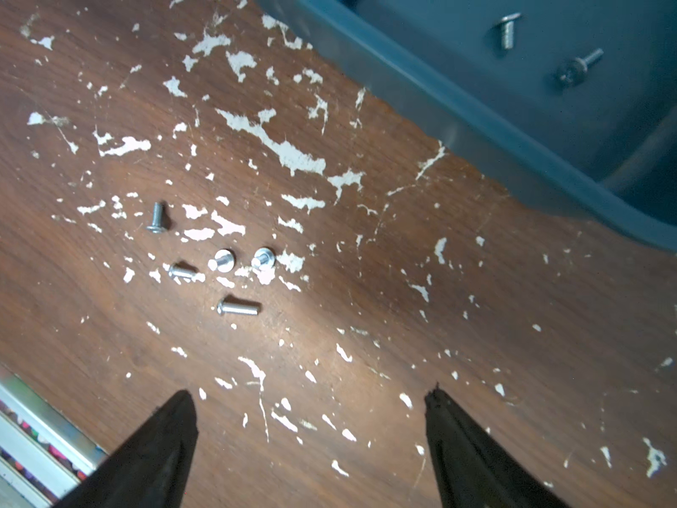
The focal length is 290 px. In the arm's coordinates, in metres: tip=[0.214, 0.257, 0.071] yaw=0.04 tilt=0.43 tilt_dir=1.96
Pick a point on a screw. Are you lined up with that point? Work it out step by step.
Screw: at (571, 73)
Going straight down, the gripper lands at: (326, 336)
Gap right in the image ~ 0.109 m
Gap up in the image ~ 0.122 m
Image right, in the arm's axes = (cos(yaw), sin(yaw)) = (cos(0.04), sin(0.04)) = (0.999, 0.040)
Image up, in the arm's axes = (-sin(yaw), cos(yaw)) = (-0.040, 0.999)
Move = gap right * image right + gap up * image up = 0.109 * (0.999, 0.040) + 0.122 * (-0.040, 0.999) = (0.104, 0.126) m
Goal = tip + move = (0.214, 0.257) + (0.104, 0.126) = (0.318, 0.383) m
Length of the move = sqrt(0.104**2 + 0.126**2) = 0.163 m
Lined up (within 0.02 m)? 0.163 >= 0.02, so no
